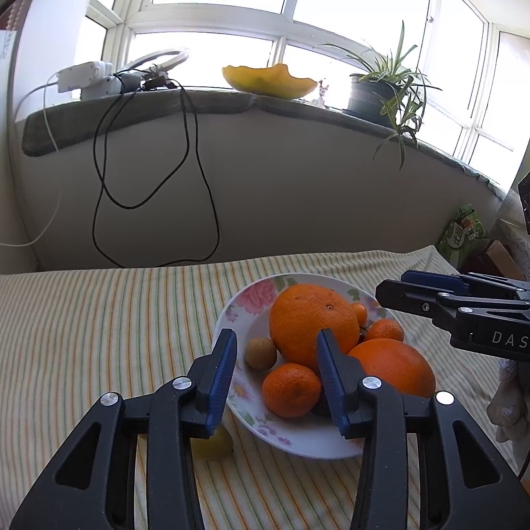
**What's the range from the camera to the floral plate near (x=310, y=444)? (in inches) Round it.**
5 in

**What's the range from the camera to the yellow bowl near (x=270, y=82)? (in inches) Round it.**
13 in

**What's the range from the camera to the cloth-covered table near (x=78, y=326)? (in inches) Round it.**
7 in

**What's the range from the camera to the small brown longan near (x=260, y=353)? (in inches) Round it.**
7 in

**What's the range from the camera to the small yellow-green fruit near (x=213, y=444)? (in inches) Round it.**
5 in

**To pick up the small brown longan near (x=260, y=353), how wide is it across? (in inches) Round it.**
1 in

